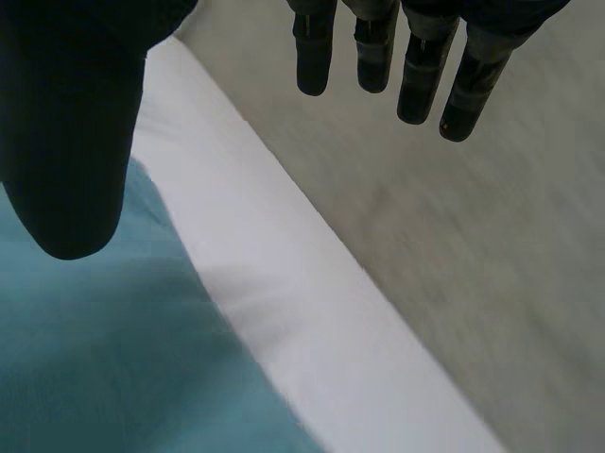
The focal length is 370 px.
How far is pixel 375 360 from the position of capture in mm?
481

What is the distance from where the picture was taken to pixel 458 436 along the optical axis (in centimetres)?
49.3

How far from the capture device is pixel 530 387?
53.5 centimetres

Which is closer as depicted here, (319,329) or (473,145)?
(319,329)

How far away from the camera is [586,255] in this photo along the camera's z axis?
0.504 m

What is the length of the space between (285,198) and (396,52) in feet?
1.018

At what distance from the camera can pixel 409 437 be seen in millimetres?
432

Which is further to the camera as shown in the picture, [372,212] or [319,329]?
[372,212]

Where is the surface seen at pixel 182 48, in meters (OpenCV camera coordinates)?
(-0.252, -0.381, 0.804)

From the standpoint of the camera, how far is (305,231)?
0.595 meters

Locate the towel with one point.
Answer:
(104, 350)

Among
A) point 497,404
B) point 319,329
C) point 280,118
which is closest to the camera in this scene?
point 319,329

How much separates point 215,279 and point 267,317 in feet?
0.231

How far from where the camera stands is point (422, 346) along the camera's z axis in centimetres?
59.7

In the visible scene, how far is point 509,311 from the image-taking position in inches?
21.57

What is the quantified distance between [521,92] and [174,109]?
1.694 feet

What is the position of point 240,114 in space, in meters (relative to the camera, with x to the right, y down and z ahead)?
(-0.121, -0.225, 0.768)

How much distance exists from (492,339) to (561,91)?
1.220 ft
